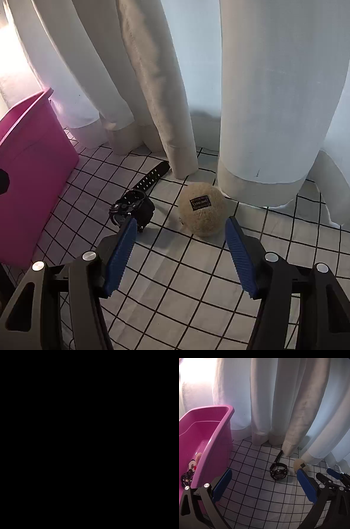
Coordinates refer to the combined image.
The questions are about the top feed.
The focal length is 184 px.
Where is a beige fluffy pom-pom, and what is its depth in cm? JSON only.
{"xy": [203, 209], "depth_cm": 22.1}
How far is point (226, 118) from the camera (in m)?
0.180
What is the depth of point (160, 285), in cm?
21.1
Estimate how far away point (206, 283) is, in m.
0.204
